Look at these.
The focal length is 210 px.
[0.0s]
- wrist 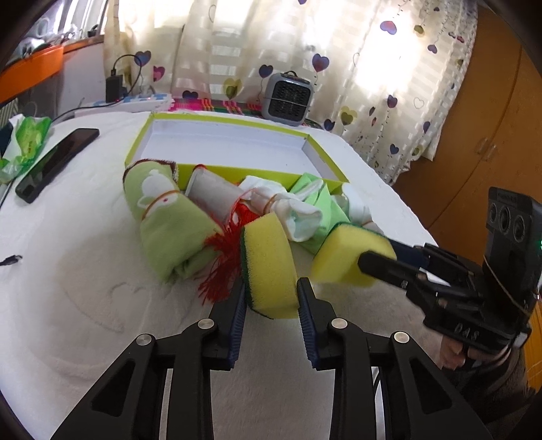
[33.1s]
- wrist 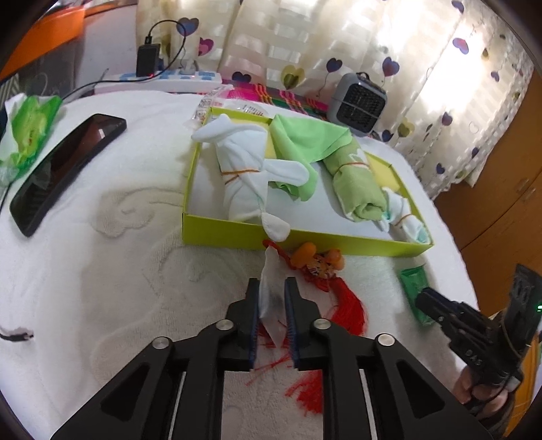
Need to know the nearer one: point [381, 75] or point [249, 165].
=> Point [249, 165] is nearer the lens.
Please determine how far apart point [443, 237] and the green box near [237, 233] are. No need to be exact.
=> Around 405 millimetres, point to point.
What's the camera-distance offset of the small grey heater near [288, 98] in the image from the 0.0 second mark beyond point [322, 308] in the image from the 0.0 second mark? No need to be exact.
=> 352 millimetres behind.
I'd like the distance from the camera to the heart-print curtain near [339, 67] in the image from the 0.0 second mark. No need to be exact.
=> Approximately 482 millimetres.
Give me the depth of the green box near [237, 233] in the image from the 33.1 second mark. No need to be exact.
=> The green box near [237, 233] in the image from the 33.1 second mark sits about 134 millimetres away.
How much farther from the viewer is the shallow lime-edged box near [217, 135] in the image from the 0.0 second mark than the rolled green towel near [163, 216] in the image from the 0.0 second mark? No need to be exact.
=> 174 millimetres farther.
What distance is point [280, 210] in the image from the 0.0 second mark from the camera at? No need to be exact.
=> Depth: 166 millimetres.
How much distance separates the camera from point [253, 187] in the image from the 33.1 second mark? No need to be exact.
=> About 135 millimetres.
